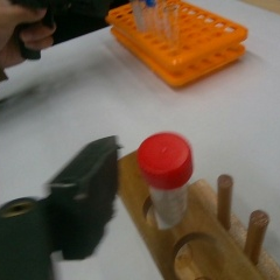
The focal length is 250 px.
### Please determine how far apart the spot at pixel column 62, row 82 and the red-capped tube at column 166, row 175 are. I need it in centimetres.
37.0 centimetres

### Which is the far one, the spot at pixel column 56, row 67 or the red-capped tube at column 166, row 175?
That would be the spot at pixel column 56, row 67.

### How far from the camera would you say the spot at pixel column 171, row 43 is? I need it in centimetres.
Roughly 30.5 centimetres from the viewpoint.

### How far off is the spot at pixel column 62, row 82 from whoever took this picture? I need it in centimetres.
41.8 centimetres from the camera.

### Which has the larger depth value, the spot at pixel column 150, row 208 or the spot at pixel column 84, row 225?
That would be the spot at pixel column 150, row 208.

